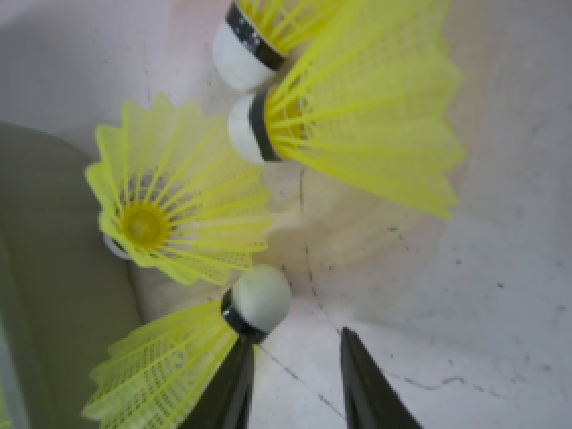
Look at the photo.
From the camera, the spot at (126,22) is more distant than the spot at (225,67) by 3.7 cm.
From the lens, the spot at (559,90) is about 7.6 cm away.
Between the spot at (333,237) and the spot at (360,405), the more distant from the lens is the spot at (333,237).
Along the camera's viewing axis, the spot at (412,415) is 5.8 cm out.
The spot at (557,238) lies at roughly 8.1 cm from the camera.
